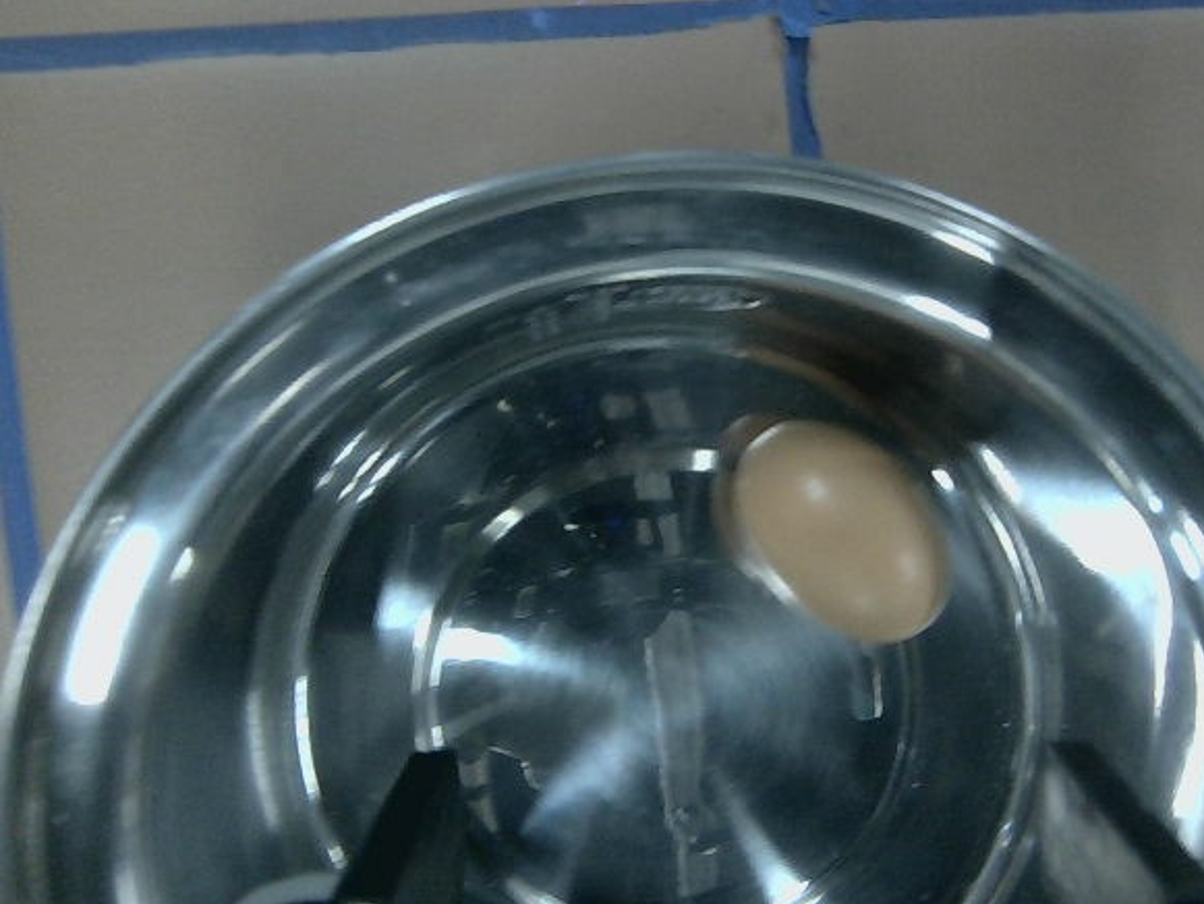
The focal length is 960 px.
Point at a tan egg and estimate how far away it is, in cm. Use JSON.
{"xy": [832, 519], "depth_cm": 23.0}
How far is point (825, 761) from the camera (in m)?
0.259
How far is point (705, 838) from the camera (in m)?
0.255
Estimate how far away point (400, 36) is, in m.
0.285
